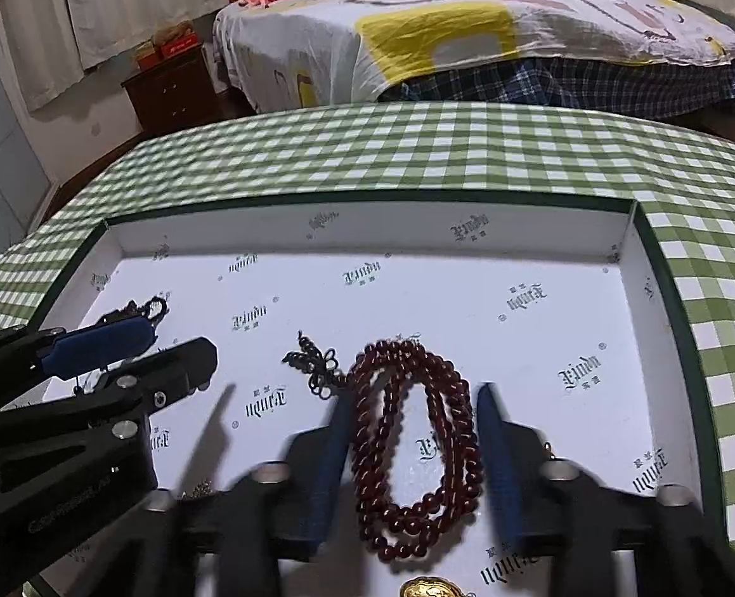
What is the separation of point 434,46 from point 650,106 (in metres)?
0.563

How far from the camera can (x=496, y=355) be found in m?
0.143

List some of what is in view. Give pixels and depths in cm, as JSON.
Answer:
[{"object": "bed", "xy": [474, 30], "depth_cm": 38.6}, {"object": "gold plaque charm", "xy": [433, 594], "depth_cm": 8.7}]

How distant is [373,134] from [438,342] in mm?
240

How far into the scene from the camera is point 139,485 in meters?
0.073

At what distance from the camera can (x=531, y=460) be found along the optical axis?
0.079m

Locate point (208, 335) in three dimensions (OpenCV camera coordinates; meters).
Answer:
(-0.079, 0.018, 0.181)

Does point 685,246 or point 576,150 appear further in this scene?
point 576,150

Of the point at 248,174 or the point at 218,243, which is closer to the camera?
the point at 218,243

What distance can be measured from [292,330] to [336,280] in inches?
1.30

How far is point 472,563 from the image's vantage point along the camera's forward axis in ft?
0.317

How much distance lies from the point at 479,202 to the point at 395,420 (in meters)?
0.098

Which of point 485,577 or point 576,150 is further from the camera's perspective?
point 576,150

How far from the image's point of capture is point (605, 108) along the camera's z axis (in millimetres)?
549

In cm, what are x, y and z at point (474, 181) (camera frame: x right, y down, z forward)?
(6.8, -7.7, 23.8)

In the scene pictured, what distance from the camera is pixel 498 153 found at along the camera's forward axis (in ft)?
0.879

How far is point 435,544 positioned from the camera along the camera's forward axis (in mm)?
103

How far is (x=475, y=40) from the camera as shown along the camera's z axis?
39.4 cm
